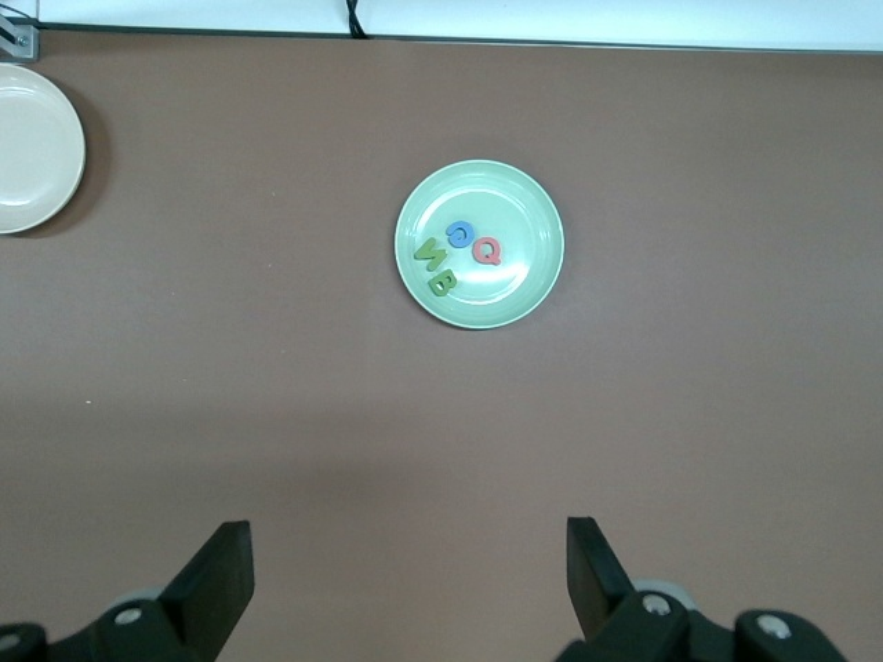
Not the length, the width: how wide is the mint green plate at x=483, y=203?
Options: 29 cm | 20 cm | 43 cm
20 cm
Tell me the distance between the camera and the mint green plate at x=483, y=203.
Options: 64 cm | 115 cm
64 cm
